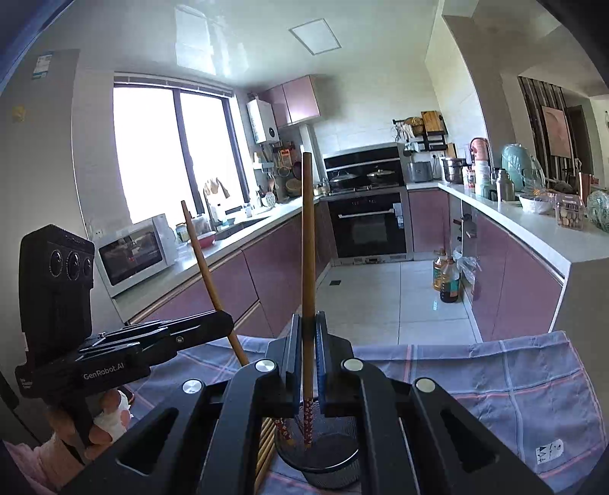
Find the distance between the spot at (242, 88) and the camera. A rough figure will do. about 80 in
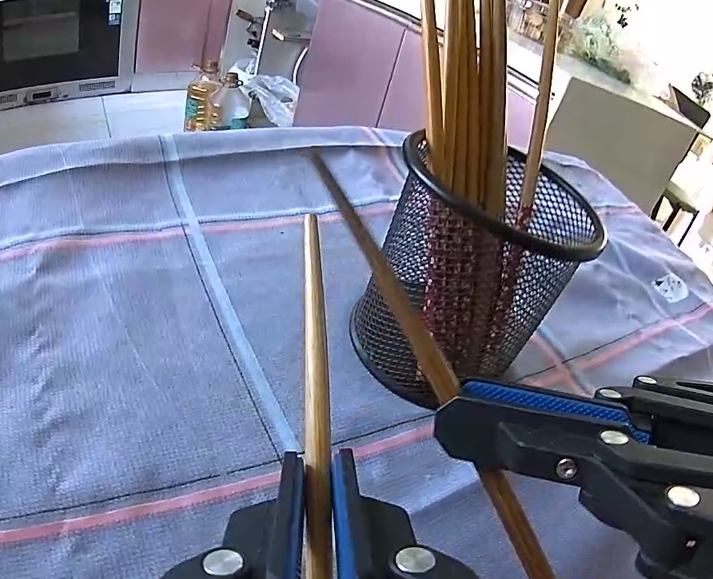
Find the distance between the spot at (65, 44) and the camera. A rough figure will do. about 68 in
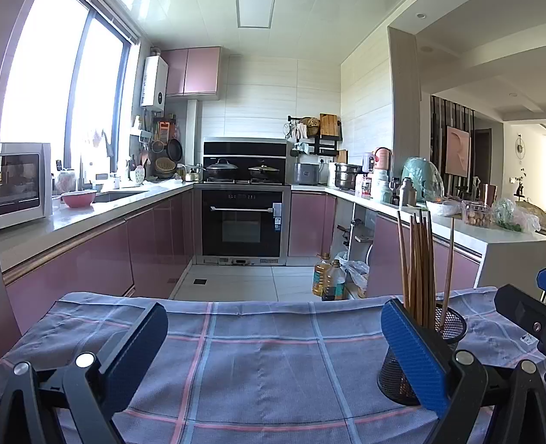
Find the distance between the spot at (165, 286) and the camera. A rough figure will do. about 62 in
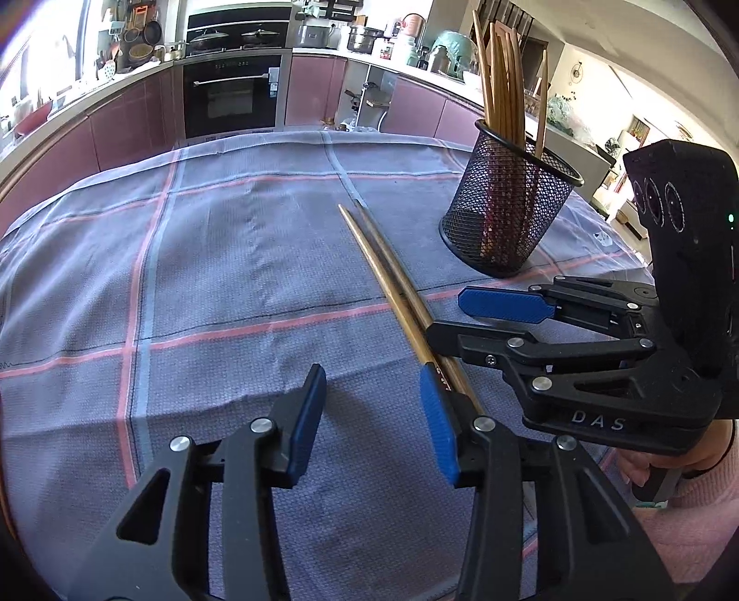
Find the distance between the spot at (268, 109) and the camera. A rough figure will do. about 69 in
